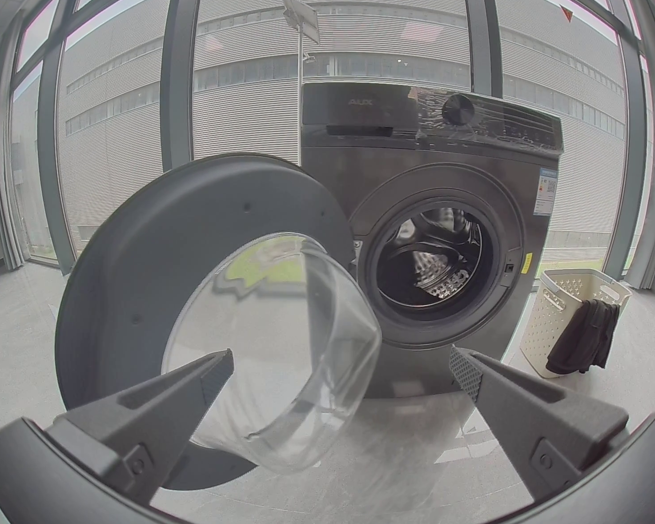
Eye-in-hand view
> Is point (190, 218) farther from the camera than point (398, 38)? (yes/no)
No.
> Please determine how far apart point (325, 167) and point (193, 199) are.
30.0 centimetres.
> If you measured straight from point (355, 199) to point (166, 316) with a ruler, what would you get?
36.5 centimetres.
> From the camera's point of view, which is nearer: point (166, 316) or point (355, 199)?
Point (166, 316).
